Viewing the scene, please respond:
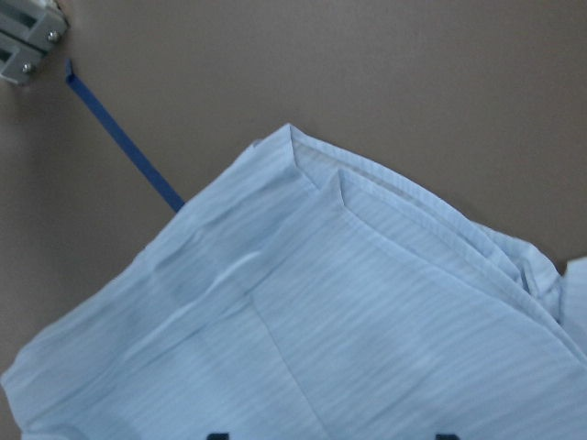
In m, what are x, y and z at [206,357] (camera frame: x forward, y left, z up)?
(0.280, 0.058, -0.091)

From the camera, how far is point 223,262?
11.11 inches

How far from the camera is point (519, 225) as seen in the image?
234 millimetres

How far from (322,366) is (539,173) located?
0.17 meters

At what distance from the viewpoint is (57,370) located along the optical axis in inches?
12.28

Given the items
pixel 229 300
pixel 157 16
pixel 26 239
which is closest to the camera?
pixel 229 300

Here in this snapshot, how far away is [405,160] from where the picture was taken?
0.25 meters

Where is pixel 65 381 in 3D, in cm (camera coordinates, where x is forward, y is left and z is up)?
(30.8, 16.7, -11.9)

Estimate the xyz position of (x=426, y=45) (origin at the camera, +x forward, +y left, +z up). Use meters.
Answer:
(0.254, -0.079, 0.104)

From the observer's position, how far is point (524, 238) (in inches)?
9.19

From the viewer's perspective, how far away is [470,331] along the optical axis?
0.23 meters

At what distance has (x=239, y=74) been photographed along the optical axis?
28.8 centimetres

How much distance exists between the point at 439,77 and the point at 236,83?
0.431 ft

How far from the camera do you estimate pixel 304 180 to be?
0.884 ft

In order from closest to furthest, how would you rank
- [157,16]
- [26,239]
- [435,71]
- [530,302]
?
[530,302] → [435,71] → [157,16] → [26,239]

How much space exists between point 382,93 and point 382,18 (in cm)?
4.8

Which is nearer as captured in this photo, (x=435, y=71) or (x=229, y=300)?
(x=435, y=71)

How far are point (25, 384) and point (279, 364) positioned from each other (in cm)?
20.5

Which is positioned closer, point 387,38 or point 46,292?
point 387,38

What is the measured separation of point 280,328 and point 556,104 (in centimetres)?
20.5

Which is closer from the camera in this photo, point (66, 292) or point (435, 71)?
point (435, 71)

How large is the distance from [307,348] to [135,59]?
240mm

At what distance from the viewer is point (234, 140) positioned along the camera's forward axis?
0.29 metres
